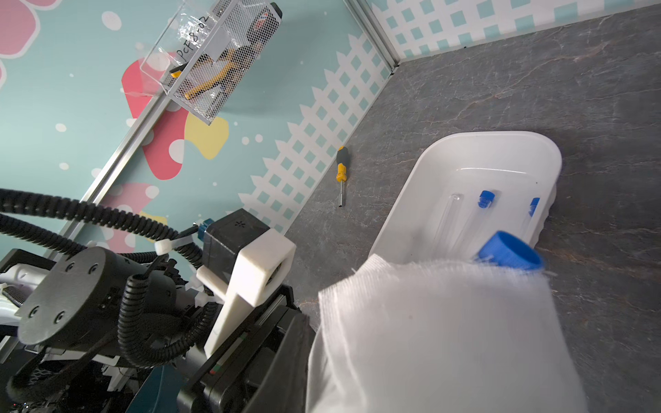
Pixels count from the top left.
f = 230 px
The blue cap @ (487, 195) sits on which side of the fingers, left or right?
right

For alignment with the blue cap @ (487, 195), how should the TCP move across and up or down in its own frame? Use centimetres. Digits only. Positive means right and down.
[22.0, 4.8]

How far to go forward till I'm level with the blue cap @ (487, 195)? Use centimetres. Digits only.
22.4

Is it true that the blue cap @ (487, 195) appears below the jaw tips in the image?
no

